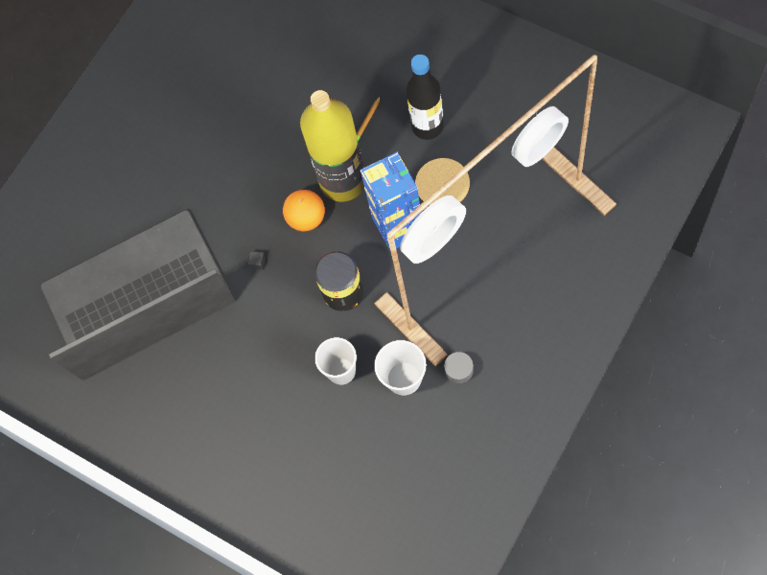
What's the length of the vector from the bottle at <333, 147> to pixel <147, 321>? 0.43 m
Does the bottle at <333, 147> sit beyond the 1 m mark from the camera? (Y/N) Y
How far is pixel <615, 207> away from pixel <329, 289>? 0.54 m
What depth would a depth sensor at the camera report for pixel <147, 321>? 2.11 m
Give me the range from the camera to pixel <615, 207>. 2.25 m
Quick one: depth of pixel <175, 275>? 2.27 m
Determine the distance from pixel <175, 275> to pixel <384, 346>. 0.43 m
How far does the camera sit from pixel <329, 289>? 2.13 m
